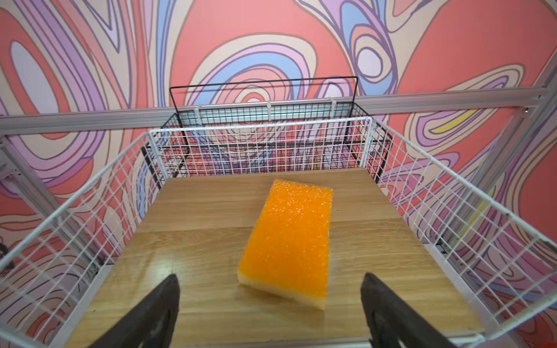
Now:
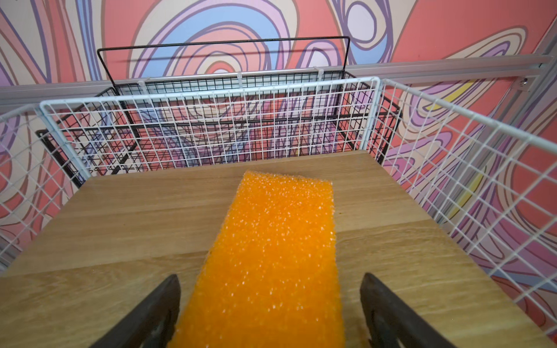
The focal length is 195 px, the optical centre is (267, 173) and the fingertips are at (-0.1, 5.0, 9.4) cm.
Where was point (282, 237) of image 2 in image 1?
[298, 218]
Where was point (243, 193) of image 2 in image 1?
[274, 192]
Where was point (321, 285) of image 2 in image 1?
[317, 245]
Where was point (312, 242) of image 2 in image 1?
[315, 222]
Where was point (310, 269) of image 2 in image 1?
[312, 236]
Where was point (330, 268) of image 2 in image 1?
[324, 237]
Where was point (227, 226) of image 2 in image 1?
[265, 211]
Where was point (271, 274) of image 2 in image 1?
[291, 236]
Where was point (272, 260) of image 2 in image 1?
[291, 231]
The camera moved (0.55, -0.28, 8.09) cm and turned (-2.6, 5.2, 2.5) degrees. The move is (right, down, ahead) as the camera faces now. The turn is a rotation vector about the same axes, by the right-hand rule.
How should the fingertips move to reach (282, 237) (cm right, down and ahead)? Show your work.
In image 1: (298, 218)
Lens distortion: small
Corrected for the turn = (298, 218) rotated by (2.6, -5.2, -2.5) degrees = (282, 207)
Shift in y = 207 - 237 = -30 px
Pixels from centre = 207 - 173 = 34 px
Depth = (focal length * move down - pixels from centre * move ahead) / shift = (195 * (-0.28) - 34 * 8.09) / (-30) = (-54.6 - 275.06) / (-30) = -329.66 / (-30) = 11.0 cm
Right of the camera ~ 0.9 cm
Down from the camera ~ 3.4 cm
From the fingertips = (right, down, depth) - fingertips = (0.9, 3.4, 11.0) - (-0.1, 5.0, 9.4) = (1.0, -1.6, 1.6) cm
Between the fingers? no
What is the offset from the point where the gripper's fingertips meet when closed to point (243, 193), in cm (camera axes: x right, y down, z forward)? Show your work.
In image 1: (274, 192)
Lens distortion: small
Corrected for the turn = (274, 192) rotated by (2.6, -5.2, -2.5) degrees = (257, 183)
Shift in x = 257 - 243 = 14 px
Pixels from centre = 257 - 267 = -10 px
Depth = (focal length * move right - pixels from centre * move ahead) / shift = (195 * 0.55 - (-10) * 8.09) / 14 = (107.25 - (-80.9)) / 14 = 188.15 / 14 = 13.4 cm
Right of the camera = (x - centre x) * depth / focal length = (243 - 267) * 13.4 / 195 = -1.6 cm
Down from the camera = (y - centre y) * depth / focal length = (193 - 173) * 13.4 / 195 = 1.4 cm
From the fingertips = (right, down, depth) - fingertips = (-1.6, 1.4, 13.4) - (-0.1, 5.0, 9.4) = (-1.5, -3.6, 4.0) cm
Between the fingers? no
